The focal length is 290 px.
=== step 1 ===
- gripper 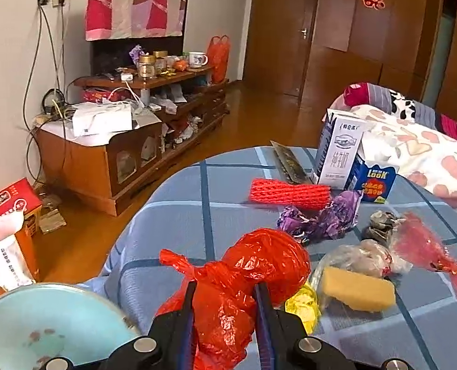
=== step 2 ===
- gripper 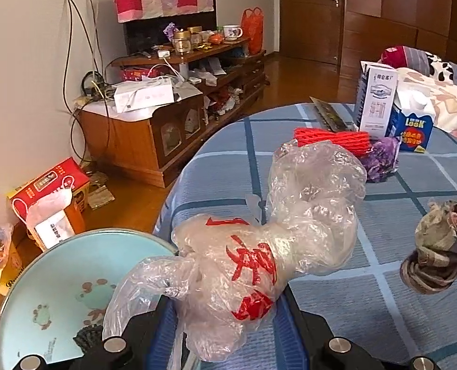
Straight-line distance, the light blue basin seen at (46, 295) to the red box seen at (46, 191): 87.9 centimetres.
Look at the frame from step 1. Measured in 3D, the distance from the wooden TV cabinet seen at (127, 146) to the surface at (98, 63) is 52.3 centimetres.
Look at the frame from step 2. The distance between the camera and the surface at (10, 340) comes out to 20.2 centimetres.
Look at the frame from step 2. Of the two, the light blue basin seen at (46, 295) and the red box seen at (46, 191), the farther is the red box.
